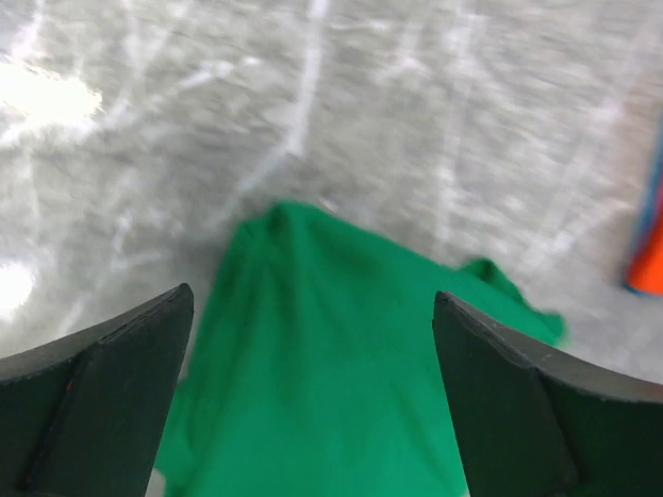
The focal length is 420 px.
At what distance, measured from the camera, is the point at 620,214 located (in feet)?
1.286

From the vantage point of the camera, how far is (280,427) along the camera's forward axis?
0.753 feet

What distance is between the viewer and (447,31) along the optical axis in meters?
0.256

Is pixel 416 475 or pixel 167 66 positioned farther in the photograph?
pixel 416 475

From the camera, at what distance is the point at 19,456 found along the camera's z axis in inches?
2.64

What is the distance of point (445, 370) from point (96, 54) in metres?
0.190

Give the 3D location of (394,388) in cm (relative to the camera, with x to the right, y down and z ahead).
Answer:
(3.9, 8.7, 25.8)

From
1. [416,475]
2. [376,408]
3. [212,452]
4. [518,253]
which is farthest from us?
[518,253]

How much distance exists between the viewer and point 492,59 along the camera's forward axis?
0.907ft

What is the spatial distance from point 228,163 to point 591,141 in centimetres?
30.3

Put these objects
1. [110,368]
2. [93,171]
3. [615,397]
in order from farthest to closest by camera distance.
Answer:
[93,171] → [110,368] → [615,397]

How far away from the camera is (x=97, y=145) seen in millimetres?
186

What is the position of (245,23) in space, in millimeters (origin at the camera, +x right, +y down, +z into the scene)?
(-42, -110, 202)

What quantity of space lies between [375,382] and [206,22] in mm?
214

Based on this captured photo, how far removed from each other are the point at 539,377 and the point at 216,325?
0.575 feet

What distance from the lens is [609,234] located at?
391 millimetres

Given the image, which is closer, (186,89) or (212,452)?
(186,89)

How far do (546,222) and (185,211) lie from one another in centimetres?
28.5

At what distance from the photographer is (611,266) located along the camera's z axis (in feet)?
1.333

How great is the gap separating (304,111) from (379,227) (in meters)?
0.087

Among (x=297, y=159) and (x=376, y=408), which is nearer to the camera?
(x=297, y=159)

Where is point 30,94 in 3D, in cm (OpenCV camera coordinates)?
(-12.6, -6.4, 17.1)

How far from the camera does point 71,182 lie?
0.185 metres
